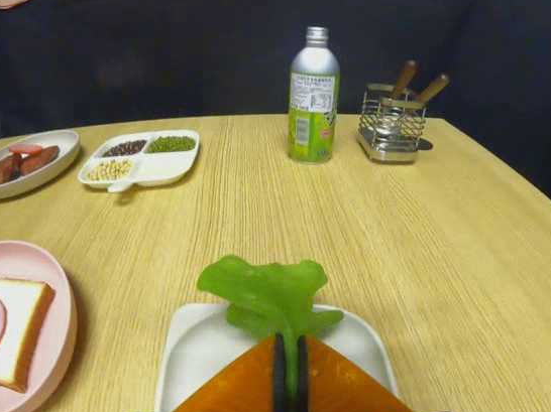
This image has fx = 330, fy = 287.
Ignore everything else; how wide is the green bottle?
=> 6.5 centimeters
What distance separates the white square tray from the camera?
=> 20.3 centimeters
